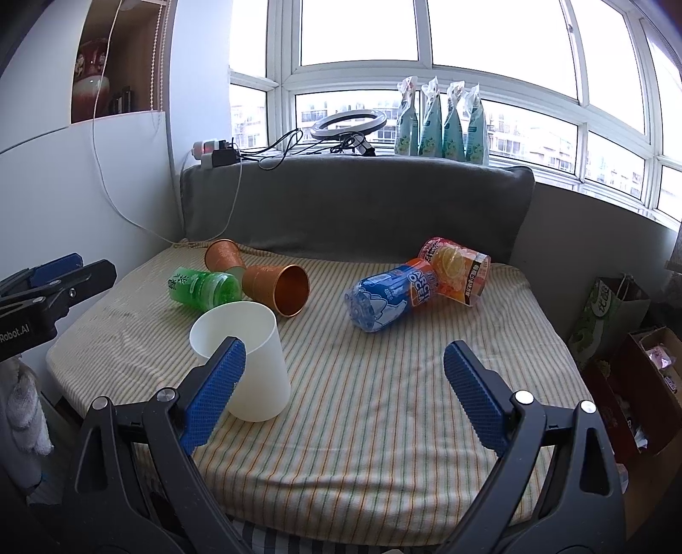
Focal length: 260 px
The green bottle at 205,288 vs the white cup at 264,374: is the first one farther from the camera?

yes

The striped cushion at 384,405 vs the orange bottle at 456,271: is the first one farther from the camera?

no

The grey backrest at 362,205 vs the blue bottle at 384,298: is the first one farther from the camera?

yes

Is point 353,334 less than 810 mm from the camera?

yes

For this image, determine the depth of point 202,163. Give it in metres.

0.558 m

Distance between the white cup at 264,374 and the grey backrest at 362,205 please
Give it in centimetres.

40.8 cm

